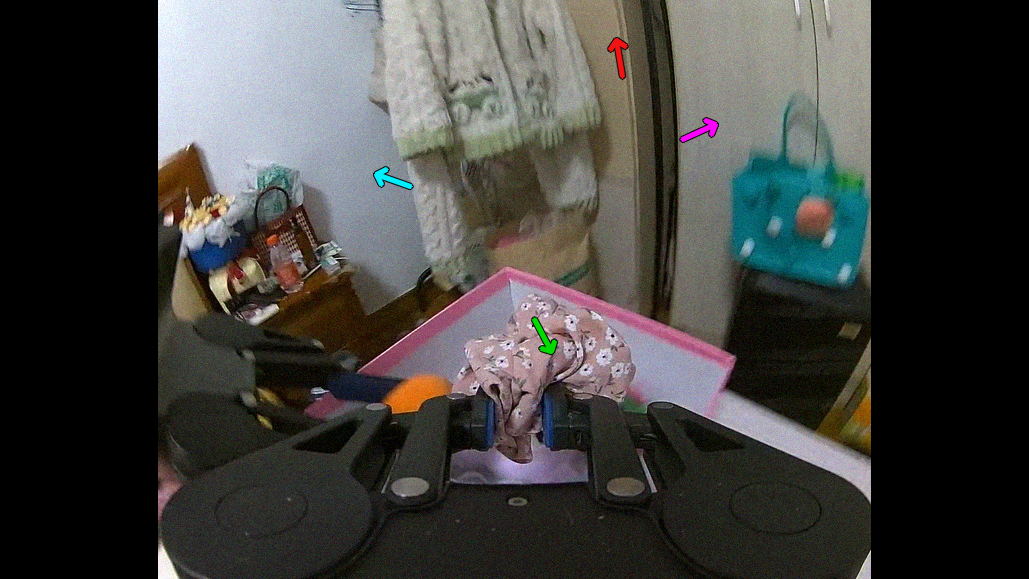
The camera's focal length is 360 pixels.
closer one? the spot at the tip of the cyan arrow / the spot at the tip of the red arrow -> the spot at the tip of the red arrow
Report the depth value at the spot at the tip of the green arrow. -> about 11.9cm
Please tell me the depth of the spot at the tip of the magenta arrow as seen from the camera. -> about 69.8cm
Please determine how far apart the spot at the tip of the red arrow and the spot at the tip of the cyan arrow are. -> about 97.8cm
